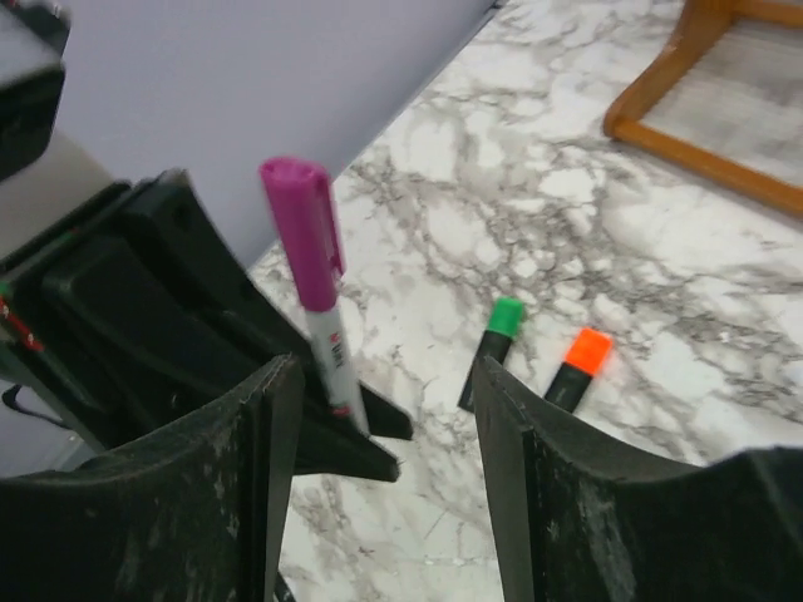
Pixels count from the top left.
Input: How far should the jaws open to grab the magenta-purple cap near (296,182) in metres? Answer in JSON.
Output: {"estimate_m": 0.013}
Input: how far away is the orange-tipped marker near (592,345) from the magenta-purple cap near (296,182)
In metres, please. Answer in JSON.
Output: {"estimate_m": 0.344}
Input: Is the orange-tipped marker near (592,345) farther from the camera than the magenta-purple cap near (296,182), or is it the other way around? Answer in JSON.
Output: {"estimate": "orange-tipped marker"}
